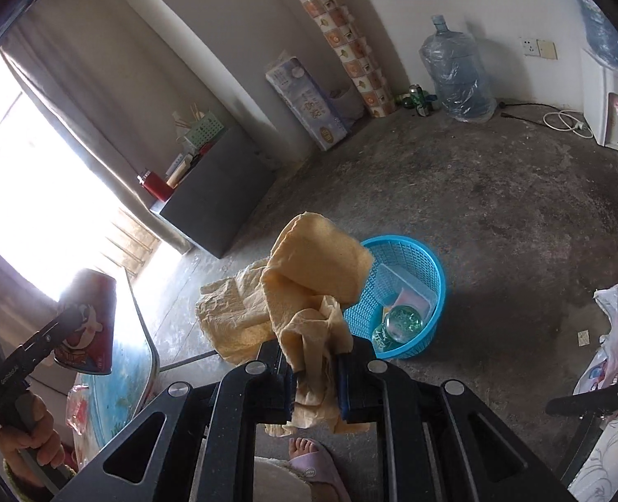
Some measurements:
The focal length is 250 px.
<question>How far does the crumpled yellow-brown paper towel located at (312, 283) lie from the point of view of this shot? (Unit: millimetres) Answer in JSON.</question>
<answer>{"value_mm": 103}</answer>
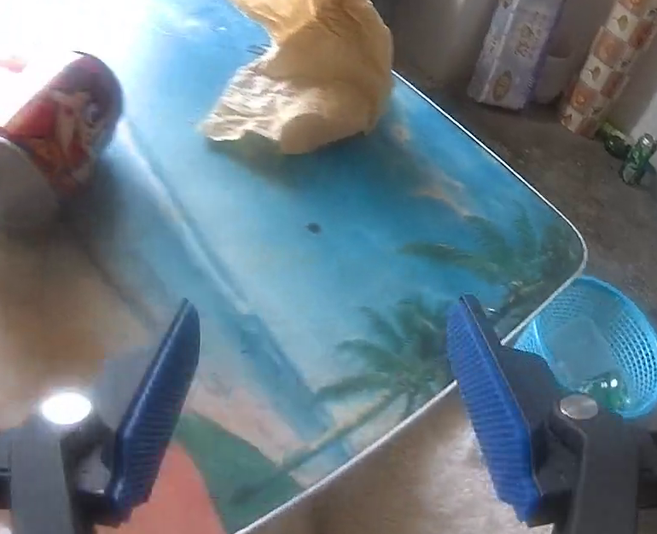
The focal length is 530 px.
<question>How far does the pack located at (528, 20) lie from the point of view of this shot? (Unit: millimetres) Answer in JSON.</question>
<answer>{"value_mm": 1321}</answer>
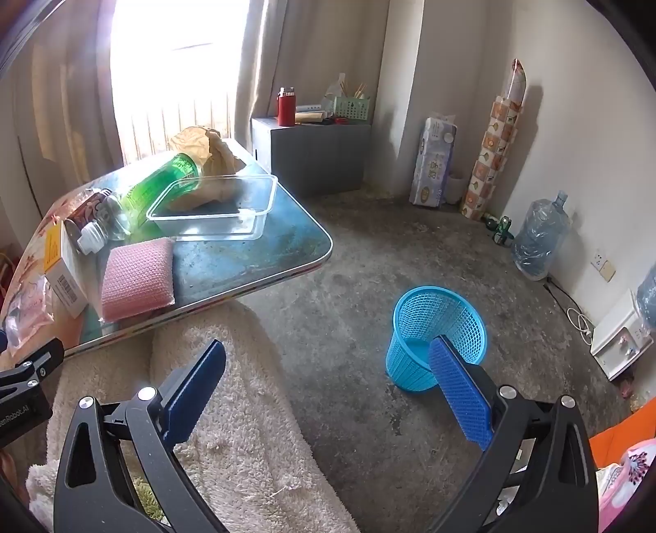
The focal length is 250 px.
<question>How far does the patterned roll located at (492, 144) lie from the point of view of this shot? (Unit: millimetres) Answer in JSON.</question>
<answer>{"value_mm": 1048}</answer>
